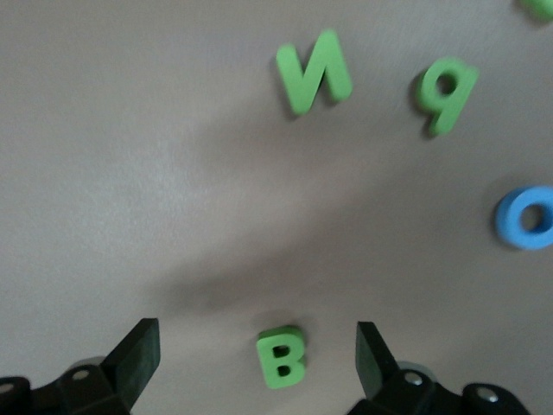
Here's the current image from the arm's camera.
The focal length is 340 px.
The estimated depth of the point at (295, 163) from the camera is 171 millimeters.
The estimated depth of the point at (158, 123) from the camera is 165 millimeters.
The estimated depth of the point at (200, 79) from the camera is 163 millimeters.
The estimated depth of the point at (257, 136) from the camera is 168 millimeters.
